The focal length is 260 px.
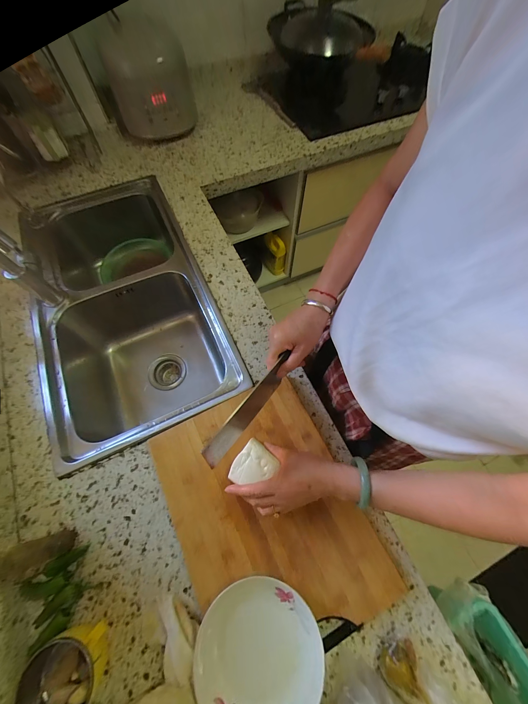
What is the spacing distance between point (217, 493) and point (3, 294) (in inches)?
27.19

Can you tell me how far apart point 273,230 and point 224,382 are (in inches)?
34.44

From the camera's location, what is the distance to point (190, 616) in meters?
0.396

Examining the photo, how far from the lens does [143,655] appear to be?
0.382 meters

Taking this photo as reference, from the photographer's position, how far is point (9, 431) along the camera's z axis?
1.632 ft

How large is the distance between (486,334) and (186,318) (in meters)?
0.746

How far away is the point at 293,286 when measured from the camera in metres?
1.560

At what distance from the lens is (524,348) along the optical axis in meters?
0.160

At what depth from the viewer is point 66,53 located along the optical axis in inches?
24.81

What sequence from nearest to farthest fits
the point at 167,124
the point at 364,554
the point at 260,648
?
the point at 260,648
the point at 364,554
the point at 167,124

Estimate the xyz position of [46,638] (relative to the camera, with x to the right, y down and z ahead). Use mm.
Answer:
(-324, 426, 382)

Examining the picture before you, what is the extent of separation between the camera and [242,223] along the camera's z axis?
106.7 cm

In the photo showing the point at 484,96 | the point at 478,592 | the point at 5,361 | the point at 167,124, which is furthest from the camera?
the point at 167,124

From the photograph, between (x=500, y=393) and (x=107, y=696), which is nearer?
(x=500, y=393)

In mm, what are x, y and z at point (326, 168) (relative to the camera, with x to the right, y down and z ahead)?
(229, -672, 942)

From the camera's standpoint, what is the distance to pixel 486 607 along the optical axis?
0.447 m

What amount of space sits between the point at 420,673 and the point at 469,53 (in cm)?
67.7

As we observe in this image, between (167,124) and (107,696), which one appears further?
(167,124)

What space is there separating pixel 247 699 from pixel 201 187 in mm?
1058

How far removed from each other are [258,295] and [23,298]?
57.2 cm

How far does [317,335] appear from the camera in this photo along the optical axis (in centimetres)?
38.1

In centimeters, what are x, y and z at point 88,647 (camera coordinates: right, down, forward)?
(-24.1, 40.6, 35.2)

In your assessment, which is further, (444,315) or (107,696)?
(107,696)
